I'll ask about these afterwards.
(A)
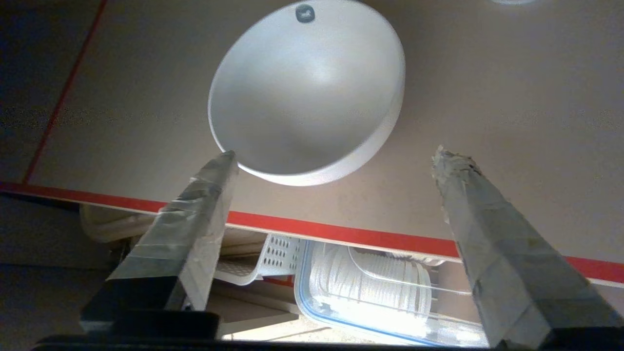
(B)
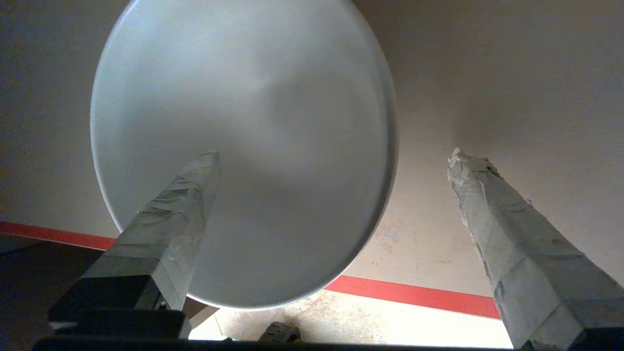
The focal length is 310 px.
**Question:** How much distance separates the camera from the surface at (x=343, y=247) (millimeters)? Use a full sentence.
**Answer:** From the viewpoint of this photo, the surface at (x=343, y=247) is 100mm away.

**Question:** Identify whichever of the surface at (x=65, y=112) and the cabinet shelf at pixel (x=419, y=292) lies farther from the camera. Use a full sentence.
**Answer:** Comparing the cabinet shelf at pixel (x=419, y=292) and the surface at (x=65, y=112), the more distant object is the surface at (x=65, y=112).

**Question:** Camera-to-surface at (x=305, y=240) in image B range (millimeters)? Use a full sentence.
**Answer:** The camera sees the surface at (x=305, y=240) in image B at a depth of 122mm.

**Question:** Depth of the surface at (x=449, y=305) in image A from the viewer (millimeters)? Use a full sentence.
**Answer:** The picture puts the surface at (x=449, y=305) in image A at a depth of 354mm.

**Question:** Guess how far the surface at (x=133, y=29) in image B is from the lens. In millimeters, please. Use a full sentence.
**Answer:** Measured from the camera, the surface at (x=133, y=29) in image B is 117mm away.

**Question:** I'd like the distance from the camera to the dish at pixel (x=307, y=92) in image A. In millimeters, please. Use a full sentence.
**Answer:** The dish at pixel (x=307, y=92) in image A appears at a camera distance of 224mm.

